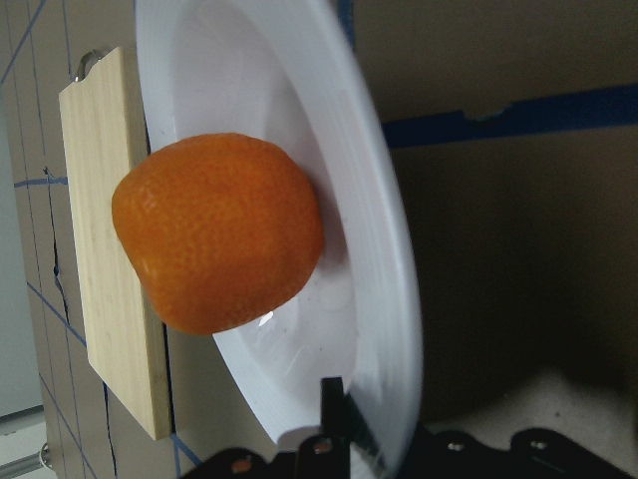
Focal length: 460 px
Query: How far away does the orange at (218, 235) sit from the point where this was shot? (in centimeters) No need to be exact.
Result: 15 cm.
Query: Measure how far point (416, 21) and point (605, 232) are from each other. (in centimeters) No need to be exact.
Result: 9 cm.
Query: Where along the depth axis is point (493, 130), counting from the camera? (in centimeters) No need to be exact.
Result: 14 cm.
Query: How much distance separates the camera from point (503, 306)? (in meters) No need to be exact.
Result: 0.15 m.
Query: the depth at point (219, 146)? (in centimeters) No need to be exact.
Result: 17 cm.
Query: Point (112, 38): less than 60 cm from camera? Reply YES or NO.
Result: YES.
